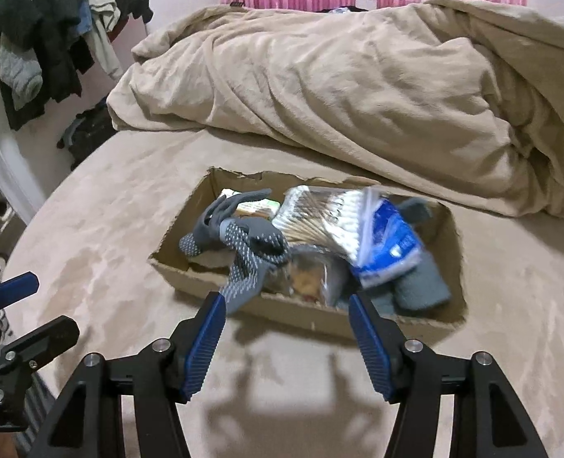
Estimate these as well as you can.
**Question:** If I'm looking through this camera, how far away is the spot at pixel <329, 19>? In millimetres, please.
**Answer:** 435 millimetres

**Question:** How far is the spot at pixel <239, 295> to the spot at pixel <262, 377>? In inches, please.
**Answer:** 3.4 inches

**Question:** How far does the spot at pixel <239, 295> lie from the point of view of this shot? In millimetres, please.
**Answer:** 155 millimetres

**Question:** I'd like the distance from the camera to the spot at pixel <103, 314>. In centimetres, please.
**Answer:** 22.2 centimetres

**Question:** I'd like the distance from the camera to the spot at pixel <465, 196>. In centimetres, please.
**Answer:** 29.4 centimetres

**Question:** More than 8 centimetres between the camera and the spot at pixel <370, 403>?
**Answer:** Yes

